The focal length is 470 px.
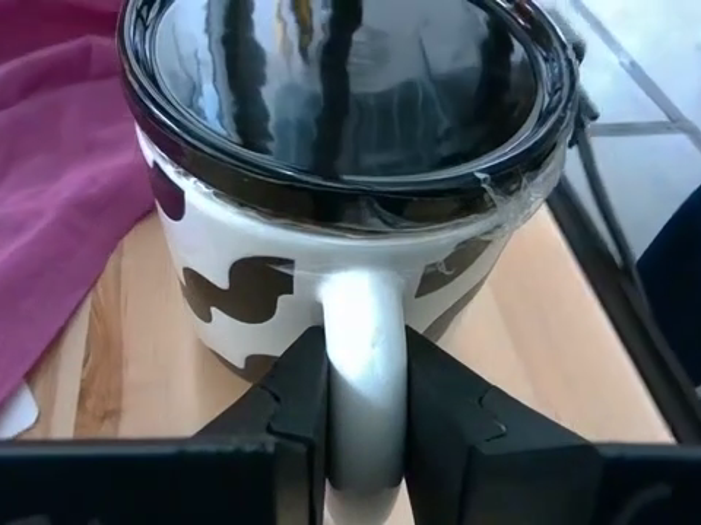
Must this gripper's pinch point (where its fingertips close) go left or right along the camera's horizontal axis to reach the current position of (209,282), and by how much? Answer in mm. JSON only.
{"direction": "left", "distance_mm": 39}

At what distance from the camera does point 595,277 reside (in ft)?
0.741

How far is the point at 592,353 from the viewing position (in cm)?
20.0

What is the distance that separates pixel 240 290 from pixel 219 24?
2.61 inches

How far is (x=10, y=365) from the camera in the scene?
0.516 ft

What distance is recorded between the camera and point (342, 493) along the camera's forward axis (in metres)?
0.082

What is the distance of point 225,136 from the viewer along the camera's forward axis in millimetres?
94

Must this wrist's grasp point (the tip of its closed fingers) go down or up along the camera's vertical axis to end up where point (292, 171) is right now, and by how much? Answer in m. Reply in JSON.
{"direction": "up", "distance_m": 0.037}

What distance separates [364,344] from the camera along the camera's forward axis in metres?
0.082

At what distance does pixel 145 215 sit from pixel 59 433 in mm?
100

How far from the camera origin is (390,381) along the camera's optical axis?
8.0cm

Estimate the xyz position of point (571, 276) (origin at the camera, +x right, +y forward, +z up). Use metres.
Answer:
(0.102, 0.224, -0.006)

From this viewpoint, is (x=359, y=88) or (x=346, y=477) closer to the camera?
(x=346, y=477)

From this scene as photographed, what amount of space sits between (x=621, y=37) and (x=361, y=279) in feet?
9.085

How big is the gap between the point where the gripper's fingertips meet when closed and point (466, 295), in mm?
30

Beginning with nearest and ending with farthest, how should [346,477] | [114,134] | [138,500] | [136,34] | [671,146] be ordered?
[138,500]
[346,477]
[136,34]
[114,134]
[671,146]

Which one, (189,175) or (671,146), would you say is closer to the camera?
(189,175)

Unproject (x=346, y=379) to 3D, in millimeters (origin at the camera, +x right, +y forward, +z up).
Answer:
(-1, 80, -20)

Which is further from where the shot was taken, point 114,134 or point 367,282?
point 114,134

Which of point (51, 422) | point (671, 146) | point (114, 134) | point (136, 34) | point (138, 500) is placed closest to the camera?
point (138, 500)

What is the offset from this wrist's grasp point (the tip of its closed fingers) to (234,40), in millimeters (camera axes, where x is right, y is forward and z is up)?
(-32, 4, 74)

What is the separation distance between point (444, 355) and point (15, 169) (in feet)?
0.712

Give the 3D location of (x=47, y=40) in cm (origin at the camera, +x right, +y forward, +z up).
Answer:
(-17.8, 26.8, 13.1)

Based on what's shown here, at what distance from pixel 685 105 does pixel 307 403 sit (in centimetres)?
248.9

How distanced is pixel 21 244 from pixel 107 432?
0.272 feet

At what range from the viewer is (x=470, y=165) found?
0.322 feet

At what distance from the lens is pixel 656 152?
5.987 feet
